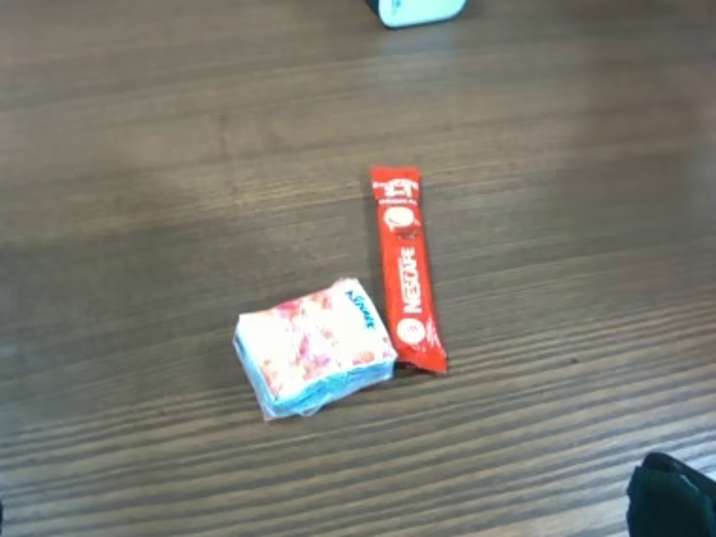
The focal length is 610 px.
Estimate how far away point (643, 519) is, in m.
0.09
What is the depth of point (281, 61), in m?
0.49
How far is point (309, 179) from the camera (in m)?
0.42
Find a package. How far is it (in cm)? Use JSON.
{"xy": [311, 345], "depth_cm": 30.4}
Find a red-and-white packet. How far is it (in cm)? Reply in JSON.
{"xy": [396, 179], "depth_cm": 40.7}
